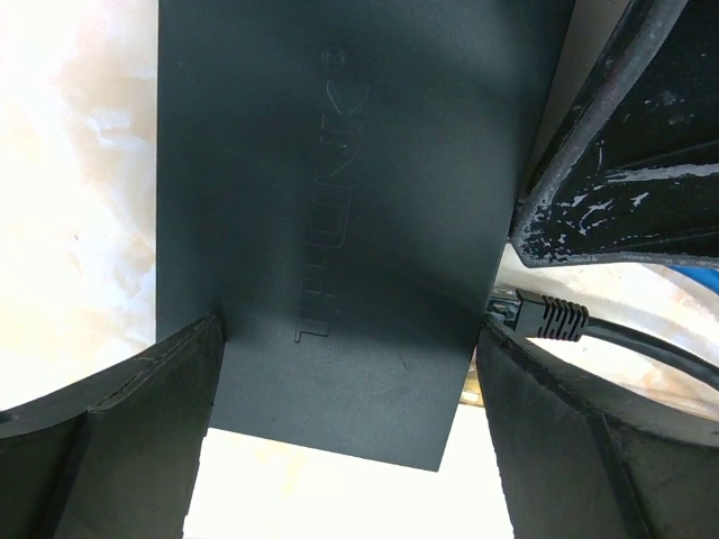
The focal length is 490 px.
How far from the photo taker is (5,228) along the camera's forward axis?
0.171 m

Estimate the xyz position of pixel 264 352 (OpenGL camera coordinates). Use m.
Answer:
(-0.030, -0.026, -0.151)

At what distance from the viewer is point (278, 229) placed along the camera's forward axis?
5.36 inches

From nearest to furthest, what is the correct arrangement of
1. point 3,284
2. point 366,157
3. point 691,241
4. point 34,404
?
point 34,404, point 691,241, point 366,157, point 3,284

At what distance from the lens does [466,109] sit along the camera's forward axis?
0.398 ft

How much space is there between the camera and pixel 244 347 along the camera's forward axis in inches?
5.93

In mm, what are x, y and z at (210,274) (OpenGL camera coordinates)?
(-44, -1, -142)

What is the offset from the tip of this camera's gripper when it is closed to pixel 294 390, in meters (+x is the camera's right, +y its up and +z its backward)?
(-0.016, -0.019, -0.006)

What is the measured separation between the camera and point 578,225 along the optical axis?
12.0 cm

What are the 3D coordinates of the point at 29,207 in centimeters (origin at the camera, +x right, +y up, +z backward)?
(-11.7, 2.2, -16.7)

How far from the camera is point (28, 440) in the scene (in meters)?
0.059

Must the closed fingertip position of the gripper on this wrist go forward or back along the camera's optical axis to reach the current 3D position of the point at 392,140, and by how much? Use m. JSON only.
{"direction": "back", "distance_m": 0.024}

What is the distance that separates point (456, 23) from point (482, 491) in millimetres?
173

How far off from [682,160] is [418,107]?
0.191 feet

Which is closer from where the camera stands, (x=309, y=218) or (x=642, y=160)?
(x=642, y=160)

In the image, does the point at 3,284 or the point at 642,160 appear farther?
the point at 3,284

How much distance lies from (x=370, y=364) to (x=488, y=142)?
0.240ft

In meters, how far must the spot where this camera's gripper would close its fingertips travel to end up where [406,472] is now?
0.083

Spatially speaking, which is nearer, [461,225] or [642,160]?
[642,160]

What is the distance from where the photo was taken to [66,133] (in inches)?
6.15

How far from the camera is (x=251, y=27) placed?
0.385 feet

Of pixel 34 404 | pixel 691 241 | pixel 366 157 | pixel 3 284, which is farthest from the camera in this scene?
pixel 3 284

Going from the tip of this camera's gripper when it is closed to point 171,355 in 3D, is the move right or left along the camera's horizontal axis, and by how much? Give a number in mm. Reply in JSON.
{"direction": "left", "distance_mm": 38}

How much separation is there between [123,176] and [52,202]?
30 millimetres

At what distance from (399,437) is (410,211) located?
77mm

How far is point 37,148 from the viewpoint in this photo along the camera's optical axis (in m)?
0.159

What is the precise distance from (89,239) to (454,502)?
17.6 cm
